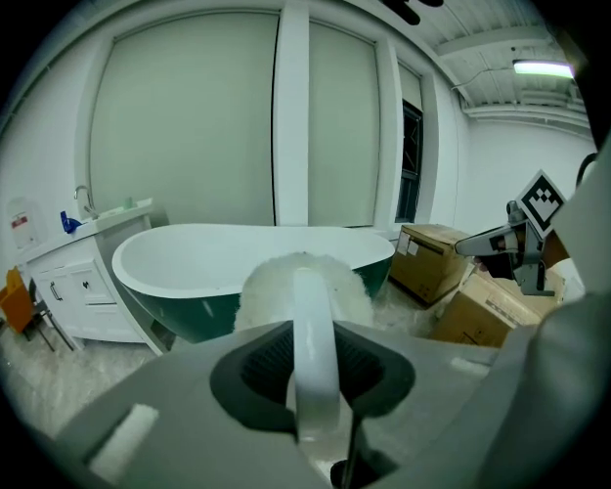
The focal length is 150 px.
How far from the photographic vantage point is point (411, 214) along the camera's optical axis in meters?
1.703

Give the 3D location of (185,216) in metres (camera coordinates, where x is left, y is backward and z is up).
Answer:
(0.819, -0.841, 0.194)

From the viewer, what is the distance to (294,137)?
0.796 meters

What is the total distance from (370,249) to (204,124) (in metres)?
1.329

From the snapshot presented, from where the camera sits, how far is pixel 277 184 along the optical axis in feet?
2.948

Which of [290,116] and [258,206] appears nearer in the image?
[290,116]

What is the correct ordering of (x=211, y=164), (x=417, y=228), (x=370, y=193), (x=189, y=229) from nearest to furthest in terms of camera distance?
(x=189, y=229), (x=211, y=164), (x=417, y=228), (x=370, y=193)

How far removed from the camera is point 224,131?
2.453 feet

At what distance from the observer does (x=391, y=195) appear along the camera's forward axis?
3.823 feet

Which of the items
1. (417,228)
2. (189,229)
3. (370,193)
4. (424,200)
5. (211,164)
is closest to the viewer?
(189,229)

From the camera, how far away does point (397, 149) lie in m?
1.011

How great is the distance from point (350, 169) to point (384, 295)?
42.31 inches

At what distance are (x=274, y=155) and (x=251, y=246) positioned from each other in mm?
605

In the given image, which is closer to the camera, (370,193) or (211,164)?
(211,164)

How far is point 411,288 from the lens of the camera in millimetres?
1004

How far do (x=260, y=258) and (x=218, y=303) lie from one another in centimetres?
61.4

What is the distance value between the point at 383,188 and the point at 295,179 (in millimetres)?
850

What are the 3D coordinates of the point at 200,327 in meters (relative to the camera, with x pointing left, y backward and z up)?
(0.248, -0.280, -0.195)

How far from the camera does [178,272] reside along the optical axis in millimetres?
561

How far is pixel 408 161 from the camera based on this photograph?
4.784 ft

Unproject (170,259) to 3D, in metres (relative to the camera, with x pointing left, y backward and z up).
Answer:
(0.624, -0.543, -0.067)

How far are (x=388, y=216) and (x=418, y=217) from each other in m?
0.790

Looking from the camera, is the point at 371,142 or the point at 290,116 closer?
the point at 290,116
